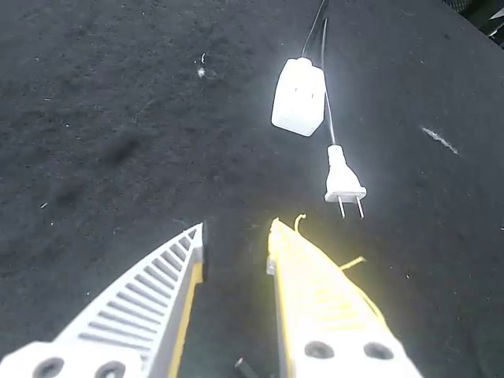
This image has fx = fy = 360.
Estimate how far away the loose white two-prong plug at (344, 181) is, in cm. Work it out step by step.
Real size ≈ 2.0 cm
Opposite edges: (326, 180), (359, 182)
Size in pixels = sqrt((359 - 326)^2 + (182 - 180)^2) = 33 px
Distance from the camera = focal length * real size / size in pixels = 360 * 2.0 / 33 = 21.8 cm
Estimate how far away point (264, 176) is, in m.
0.224
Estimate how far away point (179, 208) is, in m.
0.200
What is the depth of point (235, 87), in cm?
24.9
